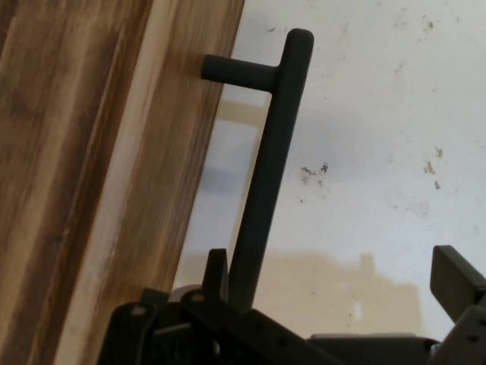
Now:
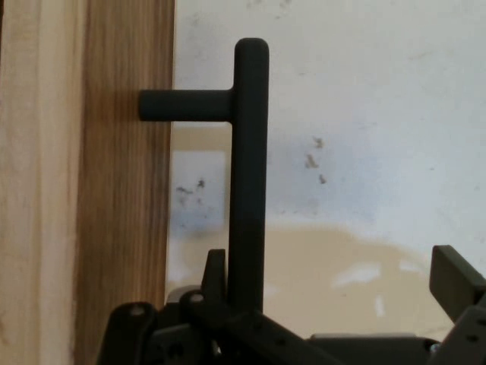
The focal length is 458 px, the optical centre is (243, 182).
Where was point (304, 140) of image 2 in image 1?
[426, 148]
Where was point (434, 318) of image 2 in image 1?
out of view
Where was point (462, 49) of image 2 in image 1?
out of view
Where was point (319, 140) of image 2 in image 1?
[440, 150]
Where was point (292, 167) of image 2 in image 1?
[411, 169]
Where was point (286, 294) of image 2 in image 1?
[385, 279]
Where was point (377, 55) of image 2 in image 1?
out of view
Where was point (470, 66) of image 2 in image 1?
out of view
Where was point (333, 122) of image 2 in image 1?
[456, 137]
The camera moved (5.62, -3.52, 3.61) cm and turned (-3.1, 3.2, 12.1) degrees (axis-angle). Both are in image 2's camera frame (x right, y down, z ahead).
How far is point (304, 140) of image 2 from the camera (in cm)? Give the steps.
Match in image 1: (426, 148)
Lens distortion: small
Without the rotation = (426, 148) rotated by (3.1, -3.2, -12.1) degrees = (385, 89)
Disparity in x = 385 − 304 = 81 px
Pixels from centre = 385 − 243 = 142 px
Depth = (focal length × move right − pixels from centre × move ahead) ÷ disparity = (458 × 5.62 − 142 × 3.61) ÷ 81 = (2573.96 − 512.62) ÷ 81 = 2061.34 ÷ 81 = 25.4 cm
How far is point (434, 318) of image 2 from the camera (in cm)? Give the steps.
Match in image 1: out of view, so can't triangulate
Estimated depth ≈ 24.2 cm
